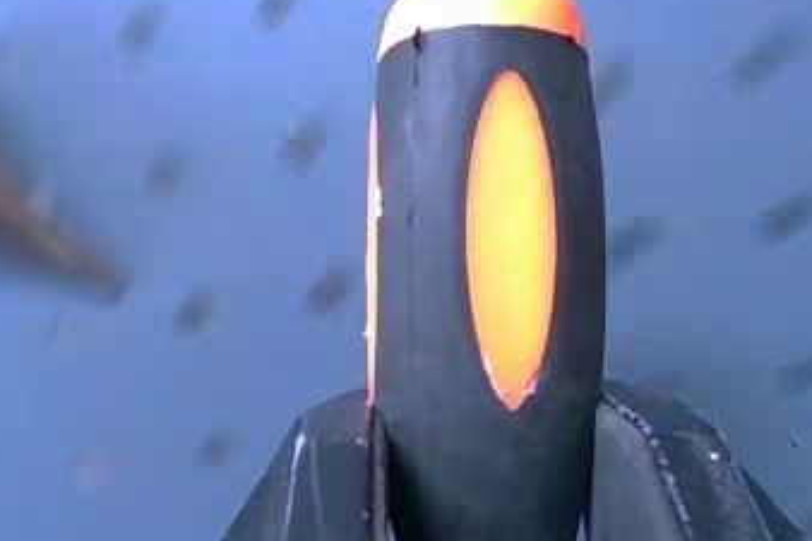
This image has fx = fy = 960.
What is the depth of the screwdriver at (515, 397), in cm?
8.8
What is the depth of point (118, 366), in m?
0.15
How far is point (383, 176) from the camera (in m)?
0.09
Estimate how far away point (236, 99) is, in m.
0.15
